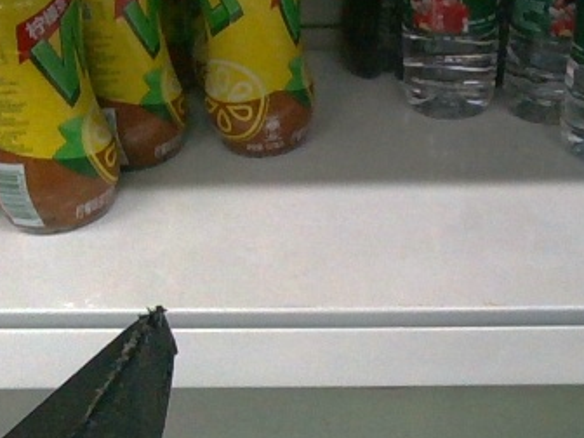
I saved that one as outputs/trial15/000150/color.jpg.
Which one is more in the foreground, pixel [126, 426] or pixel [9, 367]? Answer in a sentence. Of pixel [126, 426] and pixel [9, 367], the one in front from the camera's view is pixel [126, 426].
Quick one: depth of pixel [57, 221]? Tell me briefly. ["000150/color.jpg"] The picture puts pixel [57, 221] at a depth of 37.7cm.
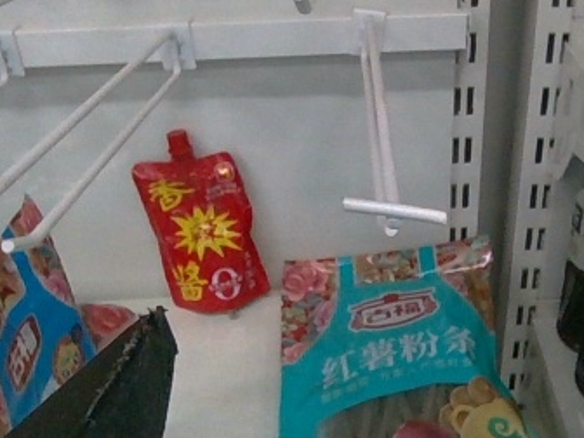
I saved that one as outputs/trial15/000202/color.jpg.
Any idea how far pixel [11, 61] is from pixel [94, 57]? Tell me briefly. The distance from pixel [11, 61] to pixel [94, 57] is 6.4cm.
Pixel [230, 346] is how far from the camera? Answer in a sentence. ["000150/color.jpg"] Seen from the camera, pixel [230, 346] lies at a depth of 32.0cm.
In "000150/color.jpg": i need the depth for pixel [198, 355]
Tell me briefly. Pixel [198, 355] sits 32.3cm from the camera.
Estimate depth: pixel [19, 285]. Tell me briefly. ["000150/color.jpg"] The camera is separated from pixel [19, 285] by 35.1cm.
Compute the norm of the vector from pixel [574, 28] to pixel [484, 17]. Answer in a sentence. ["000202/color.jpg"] The actual distance between pixel [574, 28] and pixel [484, 17] is close to 7.7cm.
